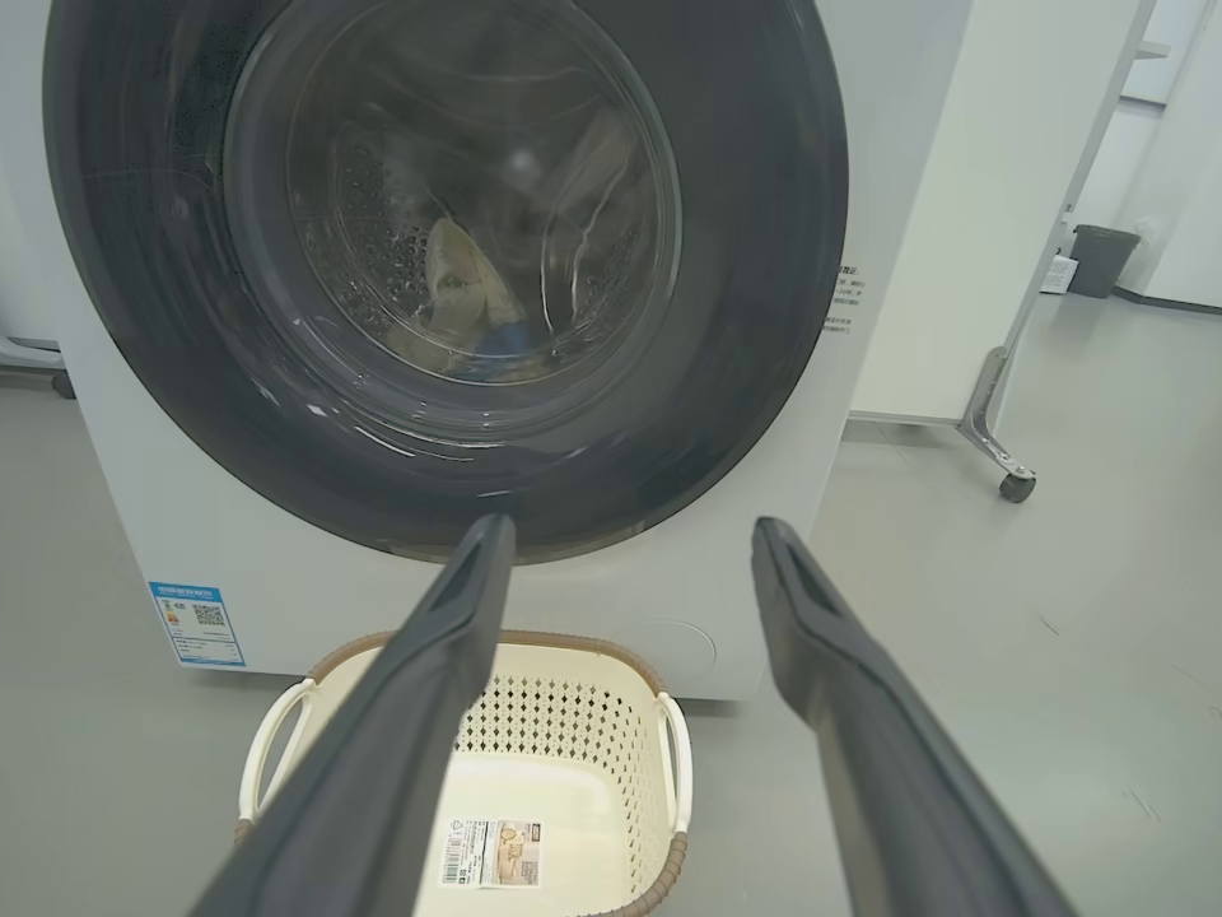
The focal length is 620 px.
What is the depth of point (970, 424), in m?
1.24
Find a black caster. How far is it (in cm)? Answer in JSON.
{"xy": [1018, 485], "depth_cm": 112.2}
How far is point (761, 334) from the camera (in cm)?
40.7
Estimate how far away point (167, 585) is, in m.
0.55
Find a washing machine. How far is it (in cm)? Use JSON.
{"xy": [463, 243], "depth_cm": 50.4}
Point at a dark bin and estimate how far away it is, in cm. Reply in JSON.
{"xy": [1104, 246], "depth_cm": 295.2}
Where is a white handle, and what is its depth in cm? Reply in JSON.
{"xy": [679, 781], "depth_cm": 42.4}
